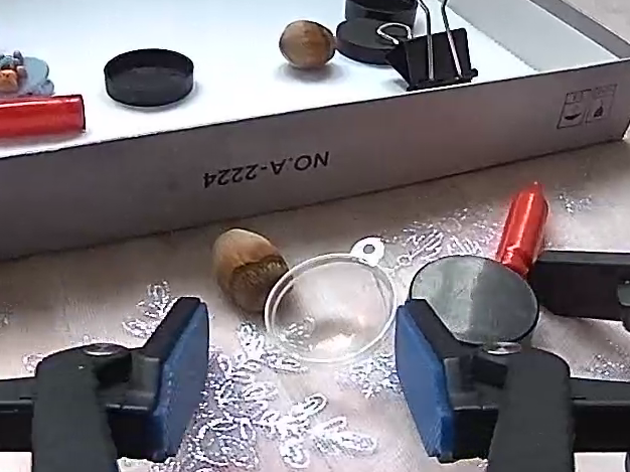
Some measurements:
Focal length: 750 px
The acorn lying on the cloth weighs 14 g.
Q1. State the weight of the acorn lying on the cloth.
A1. 14 g

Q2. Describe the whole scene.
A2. A gripper with blue-padded jaws is held over a pale cloth with shiny silvery patterns, where an acorn, a clear round plastic item, a dark disc and a red cylindrical object lie. Behind them is a shallow white box or lid holding another acorn-like nut, black round pieces, a black binder clip and a red object.

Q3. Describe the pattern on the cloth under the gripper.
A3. The pale cloth has shiny, silvery snowflake-like designs on it.

Q4. Estimate the acorn seen at (248, 271)'s real width, not how big it looks in the image.
A4. In reality, the acorn seen at (248, 271) is 18 millimeters wide.

